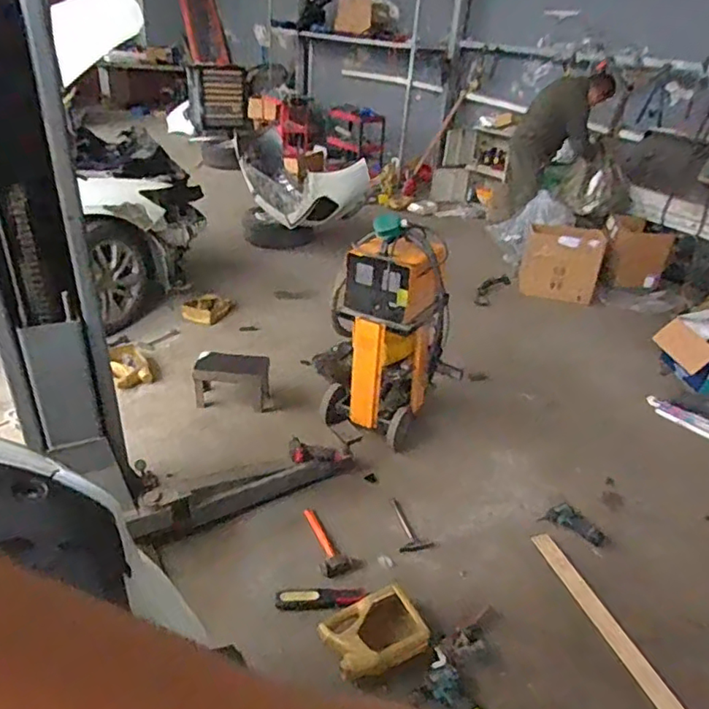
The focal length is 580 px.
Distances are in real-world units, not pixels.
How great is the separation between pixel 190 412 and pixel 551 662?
67.75 inches

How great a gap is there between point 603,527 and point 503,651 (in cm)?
86.3

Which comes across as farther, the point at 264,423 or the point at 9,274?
the point at 264,423

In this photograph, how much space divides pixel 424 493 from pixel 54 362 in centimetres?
141.1

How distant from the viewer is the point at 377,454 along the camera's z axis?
2362mm

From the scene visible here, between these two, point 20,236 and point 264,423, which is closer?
point 20,236

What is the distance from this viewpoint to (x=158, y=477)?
2.225m

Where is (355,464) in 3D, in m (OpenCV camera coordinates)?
(0.003, 0.443, 2.308)

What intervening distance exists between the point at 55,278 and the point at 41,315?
0.110 meters

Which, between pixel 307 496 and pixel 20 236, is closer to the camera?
pixel 20 236

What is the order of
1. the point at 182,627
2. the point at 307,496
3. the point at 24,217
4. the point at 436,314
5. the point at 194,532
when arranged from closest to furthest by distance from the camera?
the point at 182,627 → the point at 24,217 → the point at 194,532 → the point at 307,496 → the point at 436,314

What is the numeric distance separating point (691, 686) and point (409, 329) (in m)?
1.531

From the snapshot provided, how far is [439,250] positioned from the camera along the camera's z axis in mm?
2367

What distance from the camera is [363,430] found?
242.8 centimetres

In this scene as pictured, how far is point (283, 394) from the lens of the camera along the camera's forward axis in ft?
8.874

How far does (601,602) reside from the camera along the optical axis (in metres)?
1.884

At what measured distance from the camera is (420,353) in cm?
243.3

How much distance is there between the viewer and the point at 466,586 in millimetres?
1950

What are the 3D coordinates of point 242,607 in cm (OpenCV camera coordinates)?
(-36.7, 83.2, 184.7)

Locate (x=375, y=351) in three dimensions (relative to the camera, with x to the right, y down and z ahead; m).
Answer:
(0.087, -0.008, 2.401)

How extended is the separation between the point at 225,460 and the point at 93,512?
1.286 metres

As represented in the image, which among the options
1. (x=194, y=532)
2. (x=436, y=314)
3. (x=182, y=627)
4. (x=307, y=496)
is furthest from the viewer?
(x=436, y=314)

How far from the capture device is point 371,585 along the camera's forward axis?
6.316 feet
